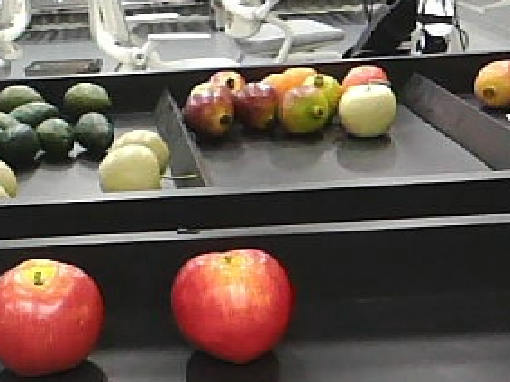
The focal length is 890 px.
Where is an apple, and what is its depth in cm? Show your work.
Pixel: (229, 296)
Edges: (172, 306), (291, 306)
Span in the image = 291 - 172 = 119 px
Actual span ≈ 9.5 cm
Depth = focal length × actual span / span in the image = 890 × 9.5 / 119 = 71.1 cm
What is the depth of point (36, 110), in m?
1.396
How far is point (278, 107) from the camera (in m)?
1.356
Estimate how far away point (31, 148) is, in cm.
127.7
